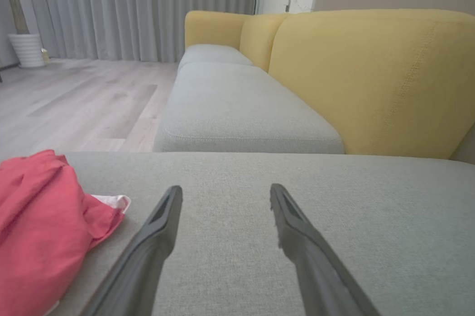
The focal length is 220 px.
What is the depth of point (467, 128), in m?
0.59
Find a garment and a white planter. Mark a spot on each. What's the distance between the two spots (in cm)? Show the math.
Garment: pixel (20, 223), depth ≈ 18.0 cm
White planter: pixel (26, 43), depth ≈ 239.1 cm
Gap across the image ≈ 258.2 cm
Depth gap = 239.1 − 18.0 = 221.1 cm
Total distance = √(gap across the image² + depth gap²) = √(258.2² + 221.1²) = 339.9 cm
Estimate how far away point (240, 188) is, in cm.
33.7
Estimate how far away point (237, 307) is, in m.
0.20
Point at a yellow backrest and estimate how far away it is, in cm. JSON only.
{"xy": [395, 70], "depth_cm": 53.7}
